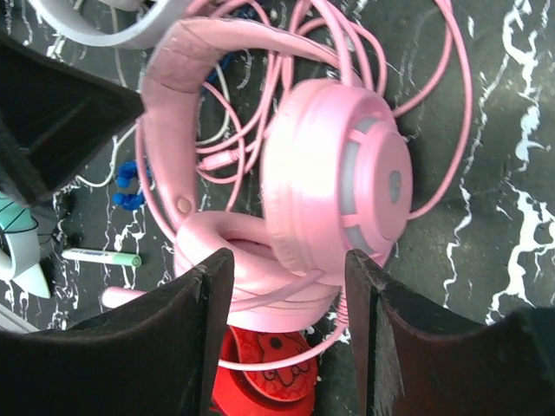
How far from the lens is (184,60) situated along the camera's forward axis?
0.261 m

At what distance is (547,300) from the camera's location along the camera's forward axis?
8.02 inches

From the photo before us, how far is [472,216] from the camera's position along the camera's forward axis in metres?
0.217

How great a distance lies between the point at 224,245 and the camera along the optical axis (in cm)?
20.8

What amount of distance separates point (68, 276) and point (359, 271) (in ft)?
1.495

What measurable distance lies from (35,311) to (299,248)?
1.678 feet

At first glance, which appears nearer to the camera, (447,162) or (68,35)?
(447,162)

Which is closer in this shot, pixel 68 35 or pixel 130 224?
pixel 68 35

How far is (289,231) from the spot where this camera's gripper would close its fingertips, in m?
0.021

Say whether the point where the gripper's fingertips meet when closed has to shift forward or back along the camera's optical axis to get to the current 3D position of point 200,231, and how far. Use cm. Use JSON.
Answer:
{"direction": "forward", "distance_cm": 6.9}

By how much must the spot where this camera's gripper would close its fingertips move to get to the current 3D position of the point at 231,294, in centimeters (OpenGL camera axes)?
(-2.1, -1.2, 1.0)

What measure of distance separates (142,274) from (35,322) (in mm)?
261

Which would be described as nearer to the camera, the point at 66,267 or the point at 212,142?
the point at 212,142

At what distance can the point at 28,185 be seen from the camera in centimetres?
16.5

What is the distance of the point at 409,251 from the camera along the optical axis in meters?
0.242

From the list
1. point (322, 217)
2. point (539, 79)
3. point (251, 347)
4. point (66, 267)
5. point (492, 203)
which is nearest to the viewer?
point (322, 217)

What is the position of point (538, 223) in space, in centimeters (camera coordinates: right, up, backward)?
(14.7, -0.9, -19.9)

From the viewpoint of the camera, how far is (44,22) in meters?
0.393

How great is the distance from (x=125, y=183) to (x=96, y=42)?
124 mm

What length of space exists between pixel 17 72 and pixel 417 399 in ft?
0.601

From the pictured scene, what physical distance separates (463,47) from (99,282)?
422 millimetres

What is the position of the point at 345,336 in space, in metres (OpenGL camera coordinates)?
(0.052, -0.097, -0.280)

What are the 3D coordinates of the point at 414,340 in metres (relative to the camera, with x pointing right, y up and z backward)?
(0.021, -0.020, -0.055)

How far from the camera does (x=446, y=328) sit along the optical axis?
0.068 metres

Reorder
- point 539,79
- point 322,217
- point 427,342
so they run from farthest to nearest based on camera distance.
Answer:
point 539,79 > point 322,217 > point 427,342

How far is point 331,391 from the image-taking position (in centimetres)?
29.8

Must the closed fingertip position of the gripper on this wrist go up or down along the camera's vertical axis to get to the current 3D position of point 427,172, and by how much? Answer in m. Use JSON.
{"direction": "up", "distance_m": 0.041}
